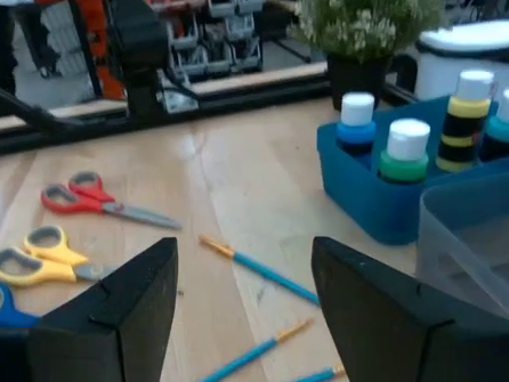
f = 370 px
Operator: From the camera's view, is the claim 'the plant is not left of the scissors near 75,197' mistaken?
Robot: no
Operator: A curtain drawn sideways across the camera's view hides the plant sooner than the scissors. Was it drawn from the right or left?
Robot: right
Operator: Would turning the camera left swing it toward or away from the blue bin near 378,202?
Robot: away from
